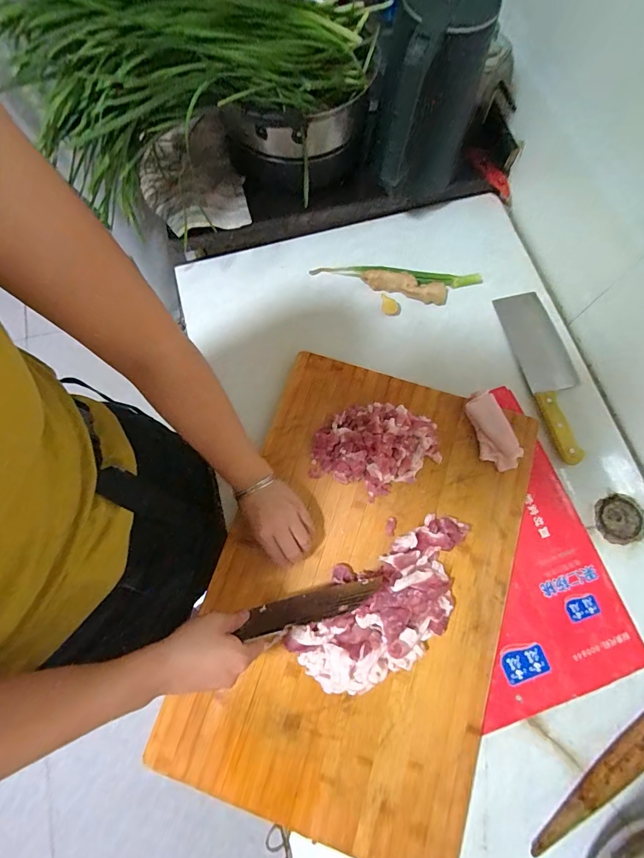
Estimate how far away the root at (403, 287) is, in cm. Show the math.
Edge pixels: (360, 274), (447, 297)
Physical size ≈ 14.7 cm
Apparent size = √((447 - 360)² + (297 - 274)²) = 90 px
Focal length ≈ 400 px
Distance = focal length × physical size / apparent size = 400 × 14.7 / 90 = 65.3 cm
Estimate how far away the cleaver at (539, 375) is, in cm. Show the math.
Edge pixels: (506, 296), (580, 462)
Physical size ≈ 27.7 cm
Apparent size = √((580 - 506)² + (462 - 296)²) = 182 px
Distance = focal length × physical size / apparent size = 400 × 27.7 / 182 = 60.9 cm
